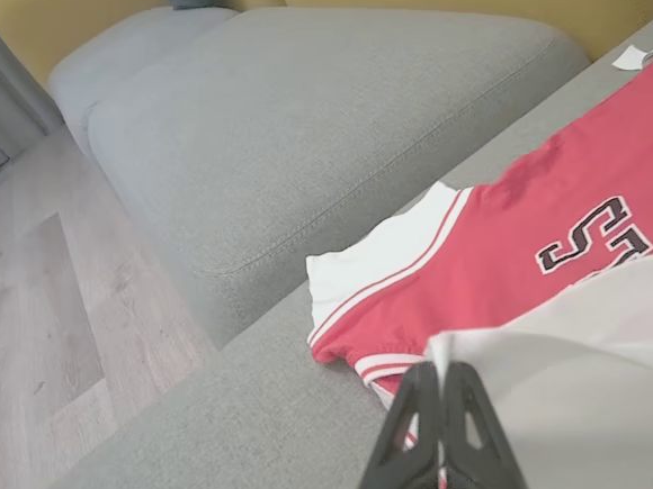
deeper object, the spot at <436, 442> vs the spot at <260, 280>: the spot at <260, 280>
depth to the spot at <215, 27>: 1555 mm
the spot at <69, 0> z-depth: 2518 mm
distance camera to the spot at <417, 94>: 659 mm
